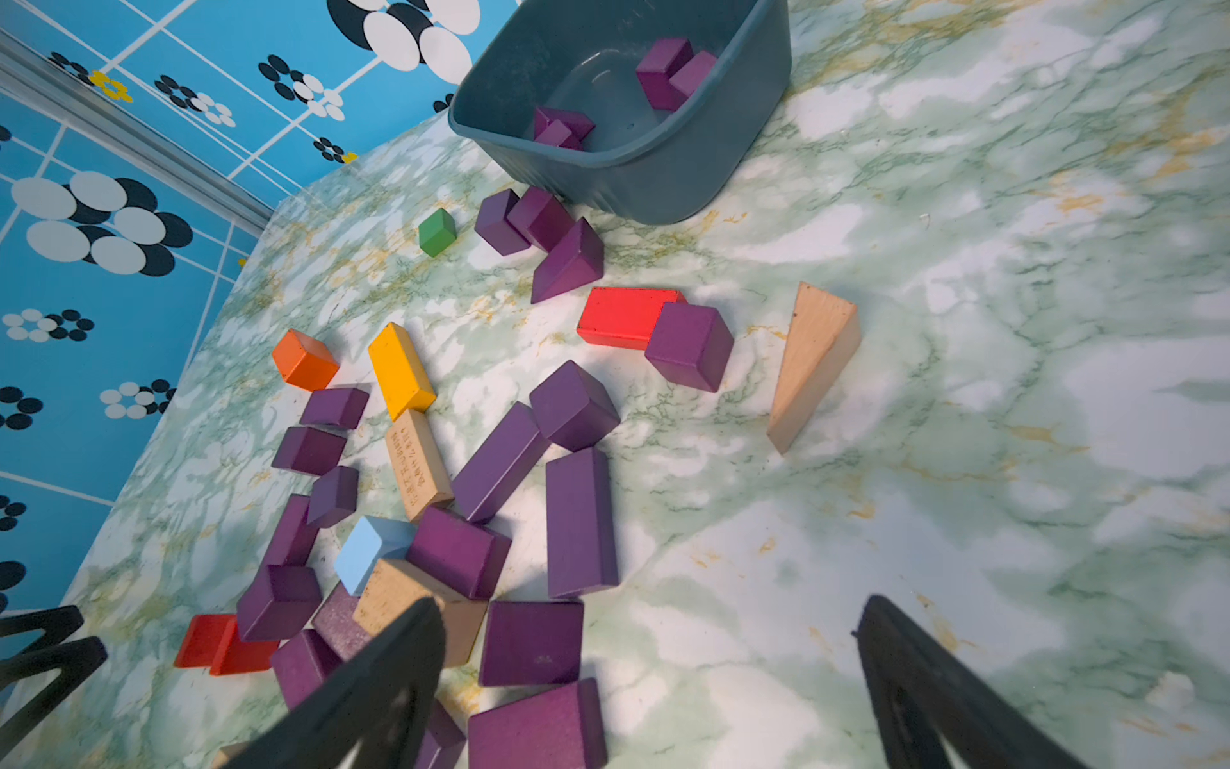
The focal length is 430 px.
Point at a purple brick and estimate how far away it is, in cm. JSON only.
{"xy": [583, 570], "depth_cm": 18.9}
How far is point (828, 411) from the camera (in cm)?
18.4
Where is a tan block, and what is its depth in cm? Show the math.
Pixel: (420, 473)
Edge pixels: (393, 471), (440, 456)
Size in pixels = sqrt((440 - 393)^2 + (471 - 456)^2) = 49 px
Actual size ≈ 3.1 cm
Depth = focal length * actual size / size in pixels = 430 * 3.1 / 49 = 27.2 cm
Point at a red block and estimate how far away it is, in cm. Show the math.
Pixel: (621, 313)
Edge pixels: (630, 348), (633, 288)
Size in pixels = sqrt((633 - 630)^2 + (348 - 288)^2) = 60 px
Actual size ≈ 3.3 cm
Depth = focal length * actual size / size in pixels = 430 * 3.3 / 60 = 23.6 cm
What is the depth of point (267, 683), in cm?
26.3
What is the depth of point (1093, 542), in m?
0.135
